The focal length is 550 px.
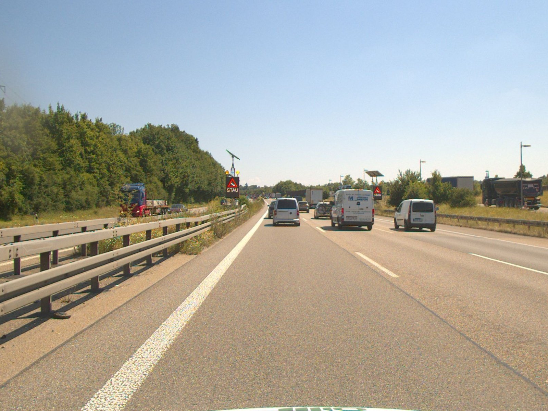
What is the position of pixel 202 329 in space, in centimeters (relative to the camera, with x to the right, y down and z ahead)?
(-86, 143, 672)

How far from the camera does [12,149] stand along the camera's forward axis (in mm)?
64734

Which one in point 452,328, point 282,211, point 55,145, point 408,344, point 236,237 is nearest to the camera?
point 408,344

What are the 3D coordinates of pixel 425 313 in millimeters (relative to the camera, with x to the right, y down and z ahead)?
(2153, 1452, 7772)

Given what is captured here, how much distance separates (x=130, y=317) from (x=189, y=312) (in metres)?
0.80

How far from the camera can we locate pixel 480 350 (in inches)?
230

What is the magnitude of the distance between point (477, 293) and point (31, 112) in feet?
240

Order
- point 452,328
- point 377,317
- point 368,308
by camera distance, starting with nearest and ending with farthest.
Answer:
point 452,328
point 377,317
point 368,308

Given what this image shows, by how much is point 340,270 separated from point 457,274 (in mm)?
2573

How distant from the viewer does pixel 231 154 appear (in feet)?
185

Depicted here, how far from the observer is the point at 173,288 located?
9.97m

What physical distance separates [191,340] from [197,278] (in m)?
4.89

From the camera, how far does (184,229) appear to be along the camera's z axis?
18955 mm

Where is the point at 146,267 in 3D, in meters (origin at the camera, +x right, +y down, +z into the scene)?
(-3.00, 1.38, 13.11)

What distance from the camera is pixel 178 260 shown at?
1474cm

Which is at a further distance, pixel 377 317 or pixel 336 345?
pixel 377 317

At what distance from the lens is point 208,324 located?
699 cm

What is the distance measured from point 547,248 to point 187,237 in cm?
1262

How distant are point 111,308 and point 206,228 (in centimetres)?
1363

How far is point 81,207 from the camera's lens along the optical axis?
77.3 metres

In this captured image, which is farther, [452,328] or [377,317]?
[377,317]

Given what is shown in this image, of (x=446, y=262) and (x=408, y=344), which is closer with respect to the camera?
(x=408, y=344)

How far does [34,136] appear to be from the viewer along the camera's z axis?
66.8 m
